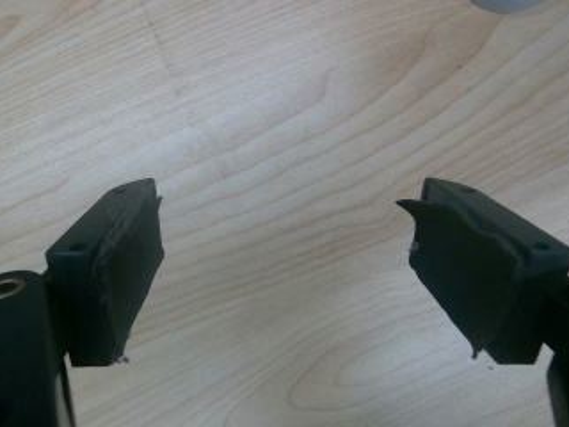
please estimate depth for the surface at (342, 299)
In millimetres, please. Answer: 168 mm
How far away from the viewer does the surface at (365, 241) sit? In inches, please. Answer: 6.8 in
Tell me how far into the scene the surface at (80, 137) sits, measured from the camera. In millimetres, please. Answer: 179 mm
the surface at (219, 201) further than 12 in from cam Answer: no
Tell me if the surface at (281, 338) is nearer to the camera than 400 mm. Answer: yes
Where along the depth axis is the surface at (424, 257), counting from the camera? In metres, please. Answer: 0.109 m
